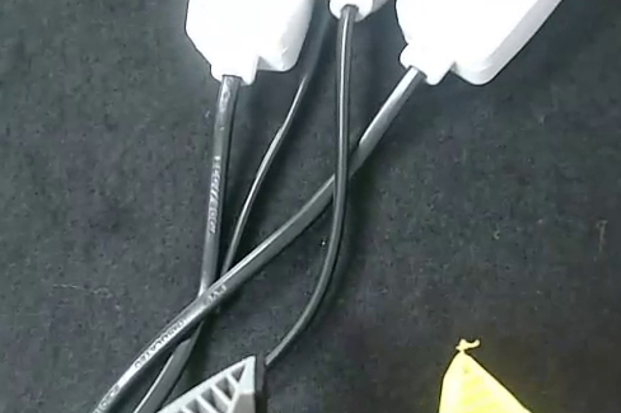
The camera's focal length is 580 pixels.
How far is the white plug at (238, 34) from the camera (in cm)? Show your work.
Real size ≈ 3.1 cm
Endpoints: (187, 34), (306, 34)
Apparent size = 306 - 187 = 119 px
Distance = focal length · real size / apparent size = 580 · 3.1 / 119 = 15.1 cm
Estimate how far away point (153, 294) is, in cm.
16.3
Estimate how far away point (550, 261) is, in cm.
13.8
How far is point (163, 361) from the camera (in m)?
0.157
